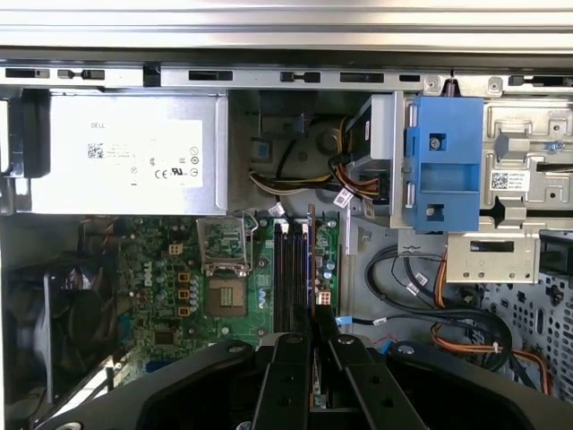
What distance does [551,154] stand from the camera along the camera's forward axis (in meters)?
0.225

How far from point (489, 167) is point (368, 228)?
0.171 metres

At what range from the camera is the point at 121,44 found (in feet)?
0.683

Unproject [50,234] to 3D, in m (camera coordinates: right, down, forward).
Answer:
(-0.181, 0.012, 0.268)

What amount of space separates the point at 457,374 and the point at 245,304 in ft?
0.990

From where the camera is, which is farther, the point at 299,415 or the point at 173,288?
the point at 173,288

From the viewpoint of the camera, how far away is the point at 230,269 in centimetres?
37.5

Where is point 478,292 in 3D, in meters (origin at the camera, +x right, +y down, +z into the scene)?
(0.204, 0.078, 0.374)

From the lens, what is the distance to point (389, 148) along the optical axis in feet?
0.739

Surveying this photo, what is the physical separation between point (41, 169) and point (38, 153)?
10mm

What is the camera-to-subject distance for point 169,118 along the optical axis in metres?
0.226

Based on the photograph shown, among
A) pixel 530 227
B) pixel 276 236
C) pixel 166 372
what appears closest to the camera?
pixel 166 372

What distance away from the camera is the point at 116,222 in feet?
1.163

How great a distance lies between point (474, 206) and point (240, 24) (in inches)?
7.05

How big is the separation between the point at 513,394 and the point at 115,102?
9.70 inches

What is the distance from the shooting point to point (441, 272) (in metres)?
0.327

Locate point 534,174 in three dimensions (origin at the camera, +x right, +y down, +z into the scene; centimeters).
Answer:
(15.8, -2.9, 22.5)

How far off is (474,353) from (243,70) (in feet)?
1.052

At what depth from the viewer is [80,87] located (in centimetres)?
21.8

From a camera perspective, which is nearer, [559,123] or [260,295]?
[559,123]

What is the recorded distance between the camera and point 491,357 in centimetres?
31.7

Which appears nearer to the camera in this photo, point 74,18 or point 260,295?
point 74,18

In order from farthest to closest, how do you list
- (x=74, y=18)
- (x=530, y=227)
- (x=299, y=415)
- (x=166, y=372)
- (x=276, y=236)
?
(x=276, y=236)
(x=530, y=227)
(x=74, y=18)
(x=166, y=372)
(x=299, y=415)
